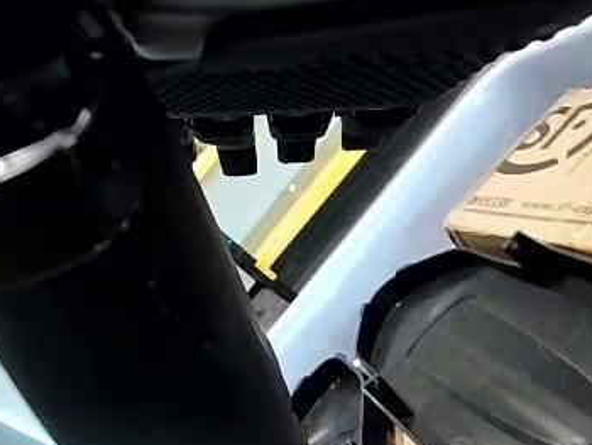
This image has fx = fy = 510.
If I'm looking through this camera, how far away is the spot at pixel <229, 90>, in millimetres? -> 69
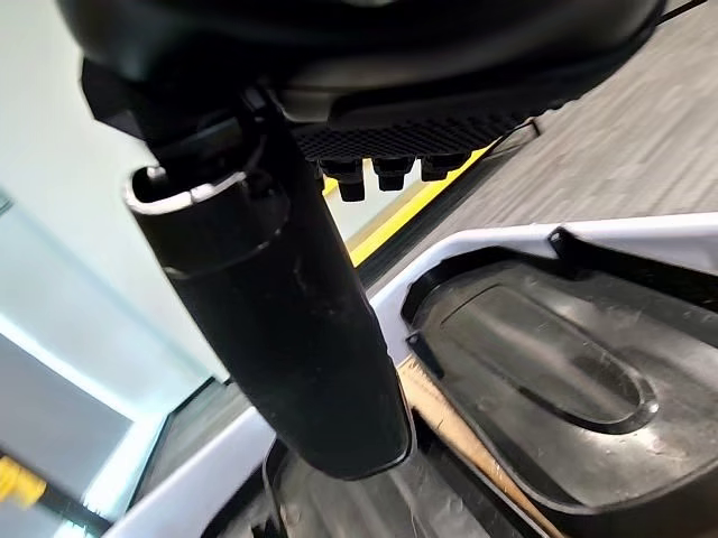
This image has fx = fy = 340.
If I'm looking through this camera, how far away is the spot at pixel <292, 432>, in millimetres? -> 69
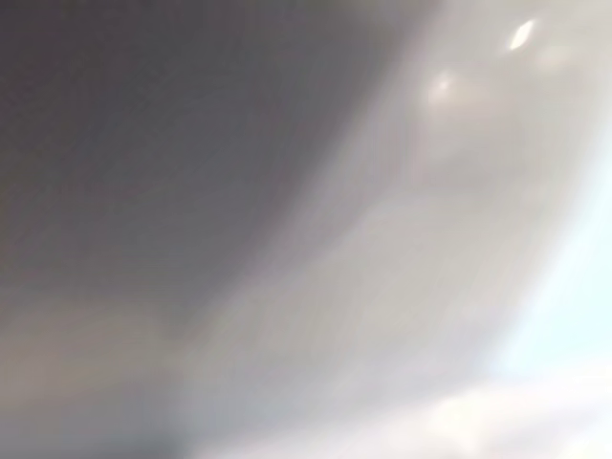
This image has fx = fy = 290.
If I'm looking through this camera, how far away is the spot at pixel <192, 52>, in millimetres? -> 89
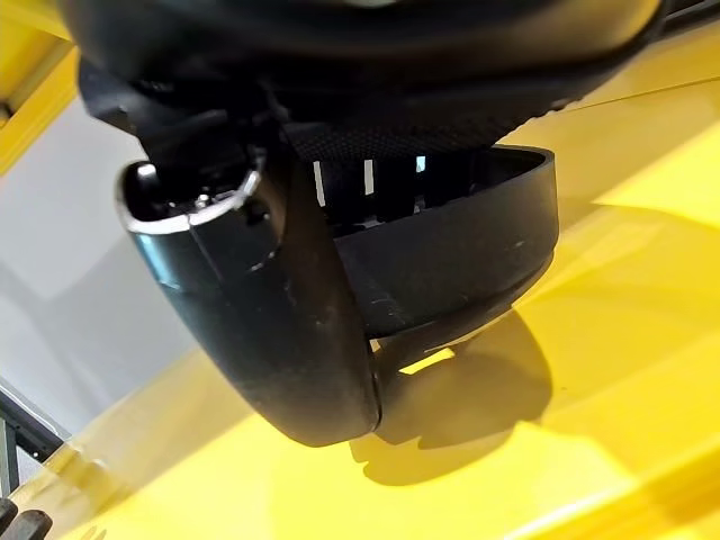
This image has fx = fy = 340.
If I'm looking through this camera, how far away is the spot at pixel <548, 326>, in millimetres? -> 116
